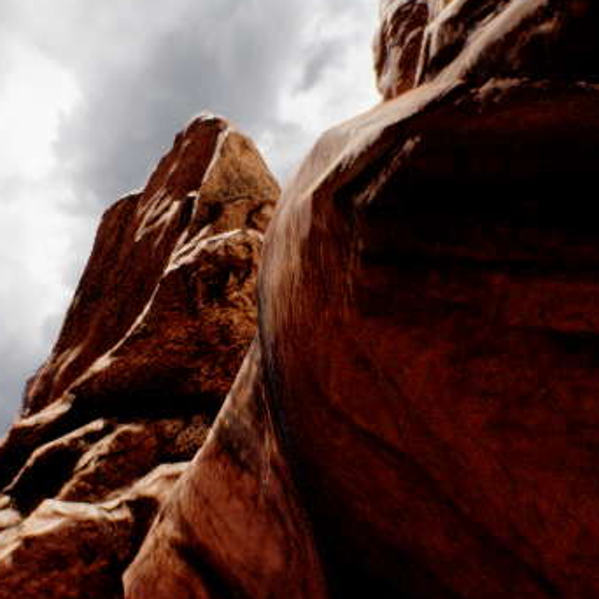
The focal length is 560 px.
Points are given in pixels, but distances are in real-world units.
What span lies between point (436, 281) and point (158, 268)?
60.0ft

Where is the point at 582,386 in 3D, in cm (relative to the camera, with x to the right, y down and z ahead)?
(114, 36, 246)

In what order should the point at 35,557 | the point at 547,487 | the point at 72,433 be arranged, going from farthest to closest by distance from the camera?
the point at 72,433
the point at 35,557
the point at 547,487

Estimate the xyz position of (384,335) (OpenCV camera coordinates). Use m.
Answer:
(0.46, 0.21, 3.27)

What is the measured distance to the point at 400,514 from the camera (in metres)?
3.41

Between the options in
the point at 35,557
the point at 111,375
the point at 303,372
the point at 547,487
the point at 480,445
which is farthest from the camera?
the point at 111,375

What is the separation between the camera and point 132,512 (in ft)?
36.4

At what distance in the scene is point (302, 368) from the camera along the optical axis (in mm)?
4314

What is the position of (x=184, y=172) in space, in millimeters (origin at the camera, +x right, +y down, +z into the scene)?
(-4707, -5081, 22198)

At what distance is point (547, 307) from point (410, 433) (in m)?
0.99

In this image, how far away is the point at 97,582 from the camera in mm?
10120

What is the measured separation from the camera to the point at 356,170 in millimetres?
3777

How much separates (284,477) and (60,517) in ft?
23.7

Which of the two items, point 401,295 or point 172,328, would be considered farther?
point 172,328

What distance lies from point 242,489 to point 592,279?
4588 mm

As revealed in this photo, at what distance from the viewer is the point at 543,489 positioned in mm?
2413

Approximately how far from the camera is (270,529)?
18.6ft

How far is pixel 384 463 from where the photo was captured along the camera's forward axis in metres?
3.46

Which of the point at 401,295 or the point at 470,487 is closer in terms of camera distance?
the point at 470,487

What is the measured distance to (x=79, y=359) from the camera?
21300 mm

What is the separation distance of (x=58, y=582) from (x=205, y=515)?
5.12 m

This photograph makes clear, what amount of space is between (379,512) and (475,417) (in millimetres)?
1219

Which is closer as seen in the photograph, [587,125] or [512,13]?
[587,125]
